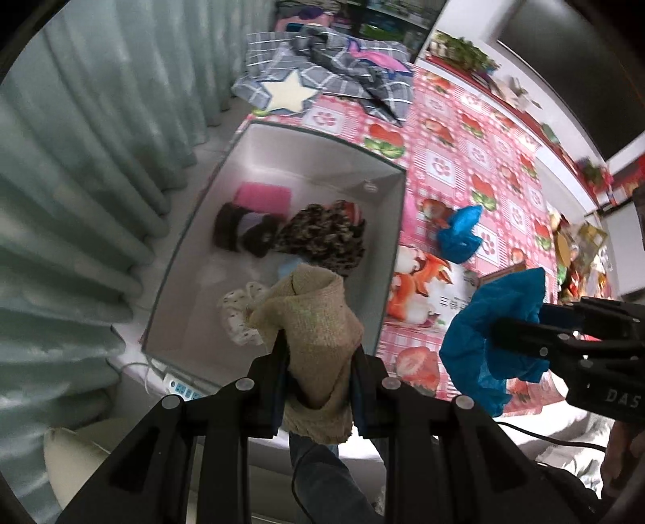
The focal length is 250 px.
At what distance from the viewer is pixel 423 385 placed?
0.308 metres

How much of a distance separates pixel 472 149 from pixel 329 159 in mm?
436

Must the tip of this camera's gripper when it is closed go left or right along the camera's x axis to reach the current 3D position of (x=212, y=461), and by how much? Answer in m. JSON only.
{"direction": "left", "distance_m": 0.026}

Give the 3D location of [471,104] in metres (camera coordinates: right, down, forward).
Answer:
(0.464, -0.514, 0.507)

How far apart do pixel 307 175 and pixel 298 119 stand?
0.487 feet

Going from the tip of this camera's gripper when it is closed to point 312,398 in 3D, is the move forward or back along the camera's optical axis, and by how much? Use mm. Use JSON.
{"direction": "back", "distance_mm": 34}

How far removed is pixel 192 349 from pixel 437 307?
0.306 meters

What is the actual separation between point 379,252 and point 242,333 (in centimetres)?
18.7

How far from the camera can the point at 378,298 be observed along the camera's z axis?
251 mm

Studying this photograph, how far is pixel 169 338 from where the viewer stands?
0.756 feet

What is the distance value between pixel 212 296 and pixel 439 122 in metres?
0.612

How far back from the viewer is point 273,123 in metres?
0.261

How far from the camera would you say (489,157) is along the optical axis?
47.7 centimetres

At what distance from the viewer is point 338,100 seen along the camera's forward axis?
1.389 ft

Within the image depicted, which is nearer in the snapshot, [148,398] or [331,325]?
[331,325]

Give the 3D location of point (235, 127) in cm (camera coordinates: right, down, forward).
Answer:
(-41.0, -73.7, 103.8)

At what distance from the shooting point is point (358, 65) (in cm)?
36.6

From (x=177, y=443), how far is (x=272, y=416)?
3.2 cm

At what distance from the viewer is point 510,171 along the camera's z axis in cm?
48.3

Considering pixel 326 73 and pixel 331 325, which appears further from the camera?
pixel 326 73

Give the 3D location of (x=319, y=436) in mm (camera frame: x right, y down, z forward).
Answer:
(1, 76, 99)

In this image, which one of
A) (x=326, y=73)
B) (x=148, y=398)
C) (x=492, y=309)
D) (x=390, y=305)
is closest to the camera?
(x=492, y=309)

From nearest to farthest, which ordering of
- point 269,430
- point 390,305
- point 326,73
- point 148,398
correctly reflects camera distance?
point 269,430 → point 390,305 → point 326,73 → point 148,398

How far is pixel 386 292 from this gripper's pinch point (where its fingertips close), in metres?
0.126

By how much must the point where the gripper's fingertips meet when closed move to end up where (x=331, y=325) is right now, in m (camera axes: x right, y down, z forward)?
(0.006, -0.014, -0.032)

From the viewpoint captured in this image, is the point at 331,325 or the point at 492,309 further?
the point at 492,309

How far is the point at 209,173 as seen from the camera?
3.134 ft
